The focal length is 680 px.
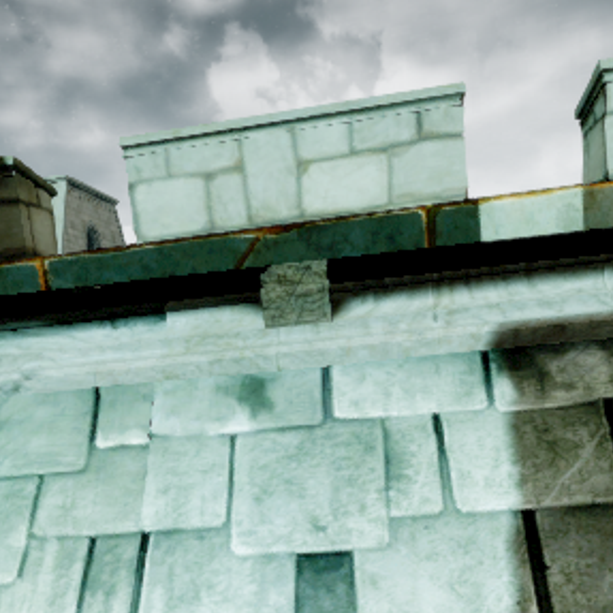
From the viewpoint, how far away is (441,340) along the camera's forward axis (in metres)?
2.16

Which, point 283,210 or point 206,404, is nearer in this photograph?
point 206,404

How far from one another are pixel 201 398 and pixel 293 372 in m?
0.31

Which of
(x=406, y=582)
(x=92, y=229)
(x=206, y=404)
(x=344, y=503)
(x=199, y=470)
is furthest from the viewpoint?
(x=92, y=229)

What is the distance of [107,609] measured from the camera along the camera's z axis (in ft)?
5.85

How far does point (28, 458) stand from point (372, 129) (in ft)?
12.6

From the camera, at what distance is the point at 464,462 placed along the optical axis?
1919mm

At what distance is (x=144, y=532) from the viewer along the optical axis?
1928 mm

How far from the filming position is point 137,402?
2.21m

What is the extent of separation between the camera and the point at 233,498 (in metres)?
1.95

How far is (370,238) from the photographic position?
89.4 inches

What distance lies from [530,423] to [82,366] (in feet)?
4.81

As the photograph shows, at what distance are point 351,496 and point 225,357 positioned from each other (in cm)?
64

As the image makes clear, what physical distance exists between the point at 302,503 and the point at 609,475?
0.85 m

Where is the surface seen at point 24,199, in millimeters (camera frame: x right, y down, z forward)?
(-2283, -812, 5737)

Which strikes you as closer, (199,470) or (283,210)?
(199,470)

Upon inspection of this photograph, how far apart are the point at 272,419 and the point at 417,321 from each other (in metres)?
0.57

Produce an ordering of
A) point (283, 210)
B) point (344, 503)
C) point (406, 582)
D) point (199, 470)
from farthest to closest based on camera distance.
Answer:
point (283, 210)
point (199, 470)
point (344, 503)
point (406, 582)

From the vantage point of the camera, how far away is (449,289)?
7.73 ft

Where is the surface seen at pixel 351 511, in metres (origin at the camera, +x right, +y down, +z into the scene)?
(0.13, 0.58, 1.87)

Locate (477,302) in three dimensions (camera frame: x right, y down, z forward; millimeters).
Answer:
(555, 4, 2303)

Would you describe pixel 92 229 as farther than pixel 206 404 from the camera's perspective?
Yes

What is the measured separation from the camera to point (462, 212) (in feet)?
7.34
